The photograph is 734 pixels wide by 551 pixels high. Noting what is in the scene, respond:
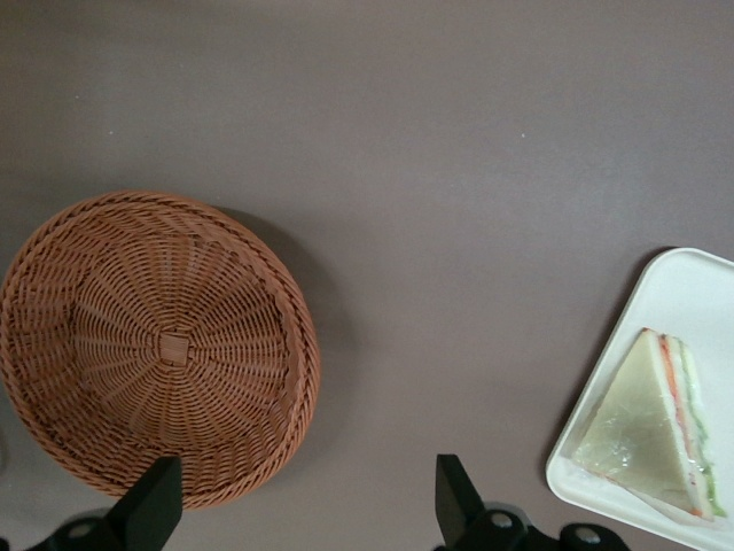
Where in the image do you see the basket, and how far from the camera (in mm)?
(161, 344), 429 mm

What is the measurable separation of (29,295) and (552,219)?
0.472 metres

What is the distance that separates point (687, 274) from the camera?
0.396 m

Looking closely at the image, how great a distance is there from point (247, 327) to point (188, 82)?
0.746 ft

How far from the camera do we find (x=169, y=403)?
43.8 centimetres

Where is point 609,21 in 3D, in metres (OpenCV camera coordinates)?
(0.197, -0.214, 0.364)

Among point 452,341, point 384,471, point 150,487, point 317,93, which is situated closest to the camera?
point 150,487

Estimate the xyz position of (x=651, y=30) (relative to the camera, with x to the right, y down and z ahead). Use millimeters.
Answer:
(232, -206, 364)

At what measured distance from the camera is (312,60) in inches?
15.15

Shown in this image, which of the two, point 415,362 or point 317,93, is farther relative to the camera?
point 415,362

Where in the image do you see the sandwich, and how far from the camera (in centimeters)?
(647, 426), 37.1 centimeters

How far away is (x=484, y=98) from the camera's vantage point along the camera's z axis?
0.381 metres

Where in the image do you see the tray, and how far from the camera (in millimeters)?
(702, 296), 398 millimeters

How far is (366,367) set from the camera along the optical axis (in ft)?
1.419

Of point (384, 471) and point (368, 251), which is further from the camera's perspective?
point (384, 471)

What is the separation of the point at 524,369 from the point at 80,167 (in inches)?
18.14

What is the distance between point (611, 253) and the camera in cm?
39.8

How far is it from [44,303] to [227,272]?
6.76 inches

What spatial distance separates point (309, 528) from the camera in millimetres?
470

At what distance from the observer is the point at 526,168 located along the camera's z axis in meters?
0.390
